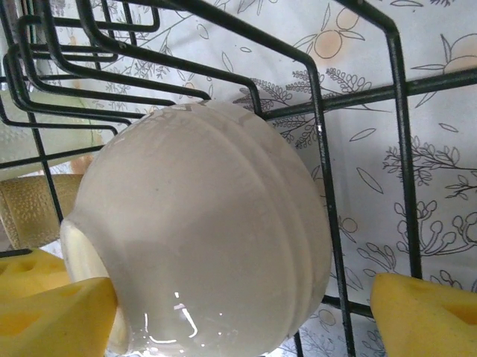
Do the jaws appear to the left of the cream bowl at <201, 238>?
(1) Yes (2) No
2
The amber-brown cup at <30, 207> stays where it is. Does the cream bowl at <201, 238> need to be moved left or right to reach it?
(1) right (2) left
2
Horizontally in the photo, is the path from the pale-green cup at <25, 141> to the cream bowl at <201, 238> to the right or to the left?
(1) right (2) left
1
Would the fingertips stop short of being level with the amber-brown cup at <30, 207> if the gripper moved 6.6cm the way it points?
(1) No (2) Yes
2
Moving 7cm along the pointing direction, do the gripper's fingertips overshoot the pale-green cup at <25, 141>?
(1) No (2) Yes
1
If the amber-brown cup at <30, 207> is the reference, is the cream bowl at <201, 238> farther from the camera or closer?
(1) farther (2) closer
2
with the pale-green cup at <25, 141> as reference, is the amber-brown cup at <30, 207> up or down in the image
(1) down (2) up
1
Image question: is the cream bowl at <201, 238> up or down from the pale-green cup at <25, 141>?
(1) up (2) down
2
